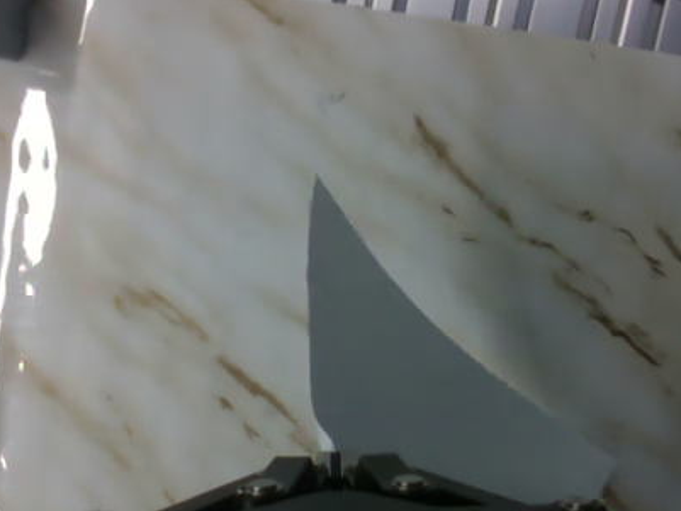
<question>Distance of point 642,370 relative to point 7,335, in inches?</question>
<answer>17.6 in</answer>
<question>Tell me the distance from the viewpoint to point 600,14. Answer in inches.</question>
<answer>19.1 in</answer>
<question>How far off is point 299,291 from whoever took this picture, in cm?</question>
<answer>53.3 cm</answer>
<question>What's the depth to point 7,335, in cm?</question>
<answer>56.8 cm</answer>
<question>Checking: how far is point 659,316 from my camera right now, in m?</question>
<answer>0.500 m</answer>
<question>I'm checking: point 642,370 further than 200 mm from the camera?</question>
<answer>Yes</answer>
